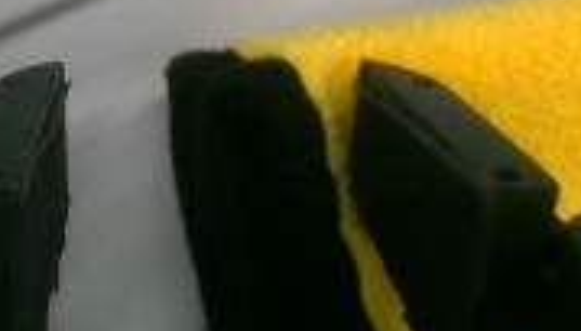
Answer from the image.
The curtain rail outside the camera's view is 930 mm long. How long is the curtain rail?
930 mm

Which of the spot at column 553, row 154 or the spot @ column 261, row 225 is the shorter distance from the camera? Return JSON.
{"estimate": "spot @ column 261, row 225"}

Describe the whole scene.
Two dark gripper fingers reach into view, with a fuzzy black piece of fabric standing between them. A bright yellow fuzzy cloth lies behind on the right, and a pale grey or white surface fills the left. The picture is somewhat blurry.

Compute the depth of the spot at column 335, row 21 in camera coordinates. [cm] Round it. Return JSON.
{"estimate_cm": 14}

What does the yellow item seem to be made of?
It seems to be made of a soft, fuzzy fabric, like fleece or towelling.

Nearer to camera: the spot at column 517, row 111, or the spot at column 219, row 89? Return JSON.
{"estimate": "spot at column 219, row 89"}

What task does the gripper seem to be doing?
Picking up or handling cloth

